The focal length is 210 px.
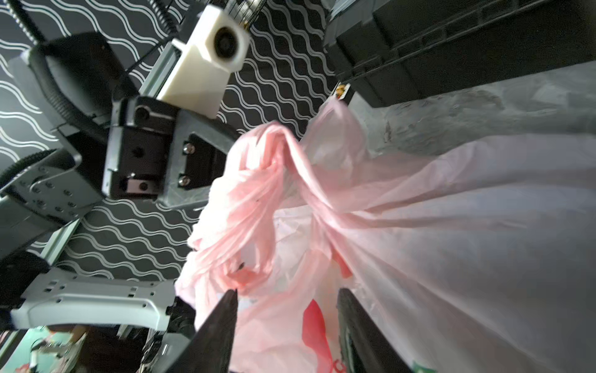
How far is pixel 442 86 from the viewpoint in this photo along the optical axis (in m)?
0.32

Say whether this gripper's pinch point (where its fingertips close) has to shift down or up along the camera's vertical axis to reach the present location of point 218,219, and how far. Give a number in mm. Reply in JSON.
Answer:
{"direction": "up", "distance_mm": 33}

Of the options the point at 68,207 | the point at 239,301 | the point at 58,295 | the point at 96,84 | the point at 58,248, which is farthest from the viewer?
the point at 58,248

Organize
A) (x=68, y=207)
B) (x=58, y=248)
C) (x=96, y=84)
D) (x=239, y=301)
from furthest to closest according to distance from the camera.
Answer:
(x=58, y=248)
(x=68, y=207)
(x=96, y=84)
(x=239, y=301)

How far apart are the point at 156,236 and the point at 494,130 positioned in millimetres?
769

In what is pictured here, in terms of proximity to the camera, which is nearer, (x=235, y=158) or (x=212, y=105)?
(x=235, y=158)

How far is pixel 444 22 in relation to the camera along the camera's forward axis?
0.24 meters

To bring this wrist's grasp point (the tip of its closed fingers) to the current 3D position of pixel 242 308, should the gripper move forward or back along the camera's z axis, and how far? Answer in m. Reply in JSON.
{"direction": "forward", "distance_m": 0.048}

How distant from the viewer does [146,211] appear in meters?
0.59

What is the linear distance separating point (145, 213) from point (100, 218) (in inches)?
4.03

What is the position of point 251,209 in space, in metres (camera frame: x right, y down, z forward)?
(-0.020, 0.013, 0.110)

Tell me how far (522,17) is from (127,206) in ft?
2.59

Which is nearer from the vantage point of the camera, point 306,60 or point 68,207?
point 68,207

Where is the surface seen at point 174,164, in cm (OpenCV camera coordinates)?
(-7.9, -1.2, 14.4)

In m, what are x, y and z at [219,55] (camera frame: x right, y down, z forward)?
(-0.051, -0.086, 0.152)

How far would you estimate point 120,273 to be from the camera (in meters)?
0.61

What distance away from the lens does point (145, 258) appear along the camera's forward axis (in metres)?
0.62

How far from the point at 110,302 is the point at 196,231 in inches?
13.44

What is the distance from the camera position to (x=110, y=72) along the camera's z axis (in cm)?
17.9

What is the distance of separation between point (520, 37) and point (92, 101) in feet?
1.36

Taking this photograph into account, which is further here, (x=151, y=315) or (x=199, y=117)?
(x=151, y=315)

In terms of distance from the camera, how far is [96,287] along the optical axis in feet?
1.08

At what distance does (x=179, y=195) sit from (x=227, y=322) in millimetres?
93

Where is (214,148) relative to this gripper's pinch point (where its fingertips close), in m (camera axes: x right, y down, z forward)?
(-0.056, -0.074, 0.060)

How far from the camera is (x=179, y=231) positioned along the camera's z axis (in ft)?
2.10

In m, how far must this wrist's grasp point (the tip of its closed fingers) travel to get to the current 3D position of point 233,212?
0.05

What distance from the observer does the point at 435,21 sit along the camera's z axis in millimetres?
245
